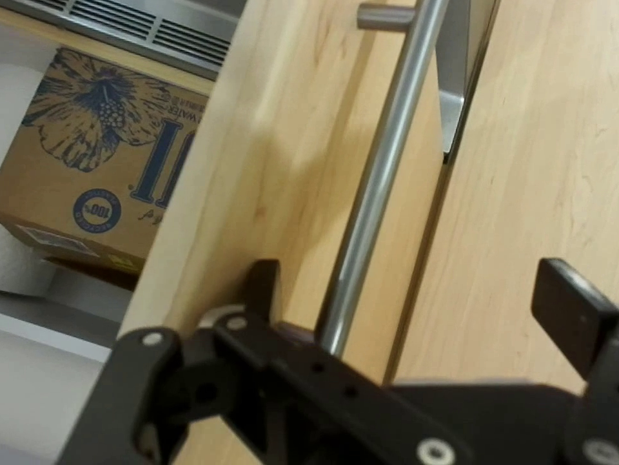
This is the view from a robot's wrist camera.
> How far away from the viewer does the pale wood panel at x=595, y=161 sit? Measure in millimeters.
Approximately 505 mm.
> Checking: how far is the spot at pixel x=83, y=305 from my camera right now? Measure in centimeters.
Approximately 72.0 cm.
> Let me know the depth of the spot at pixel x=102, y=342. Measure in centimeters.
Approximately 53.2 cm.
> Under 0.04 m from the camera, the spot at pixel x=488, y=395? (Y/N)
N.
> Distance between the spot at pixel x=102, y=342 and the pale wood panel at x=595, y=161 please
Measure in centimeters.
Approximately 57.6 cm.
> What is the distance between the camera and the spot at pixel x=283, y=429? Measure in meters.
Approximately 0.098 m.
